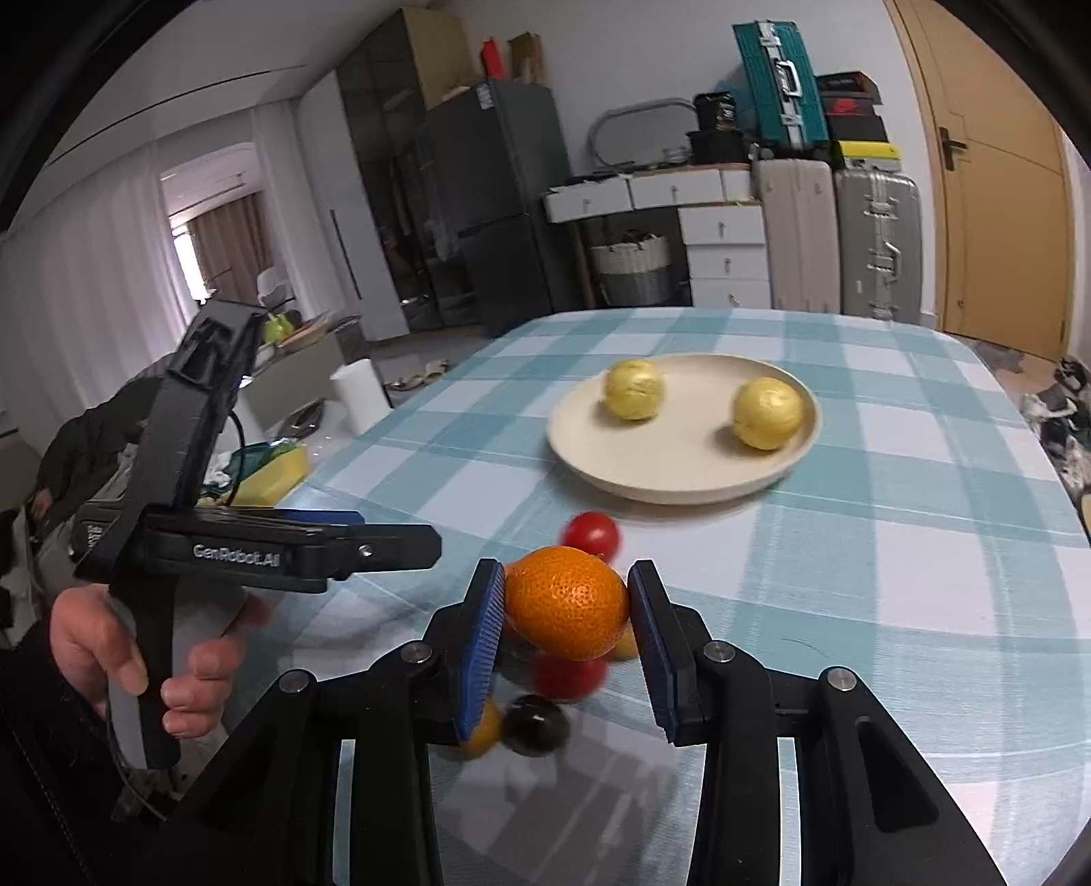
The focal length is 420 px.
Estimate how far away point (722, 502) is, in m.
0.255
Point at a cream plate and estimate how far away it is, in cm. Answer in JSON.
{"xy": [683, 456], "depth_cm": 29.5}
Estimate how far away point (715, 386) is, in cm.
35.3
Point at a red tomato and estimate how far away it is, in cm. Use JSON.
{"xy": [592, 530], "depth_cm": 22.2}
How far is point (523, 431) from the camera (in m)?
0.389
